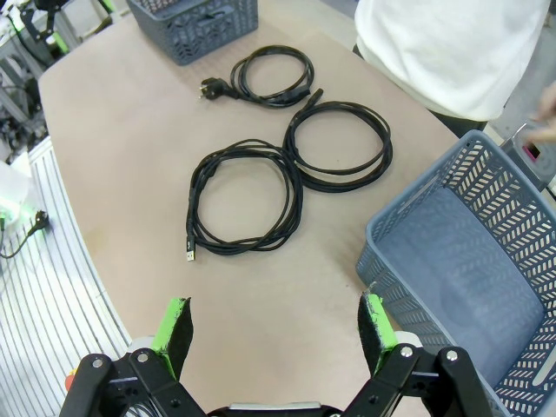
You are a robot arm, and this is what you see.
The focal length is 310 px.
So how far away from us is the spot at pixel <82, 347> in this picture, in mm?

501 mm

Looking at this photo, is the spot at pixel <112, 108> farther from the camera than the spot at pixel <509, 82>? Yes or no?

yes

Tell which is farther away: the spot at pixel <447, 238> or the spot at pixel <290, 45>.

the spot at pixel <290, 45>

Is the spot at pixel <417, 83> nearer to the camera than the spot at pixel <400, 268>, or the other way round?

the spot at pixel <400, 268>

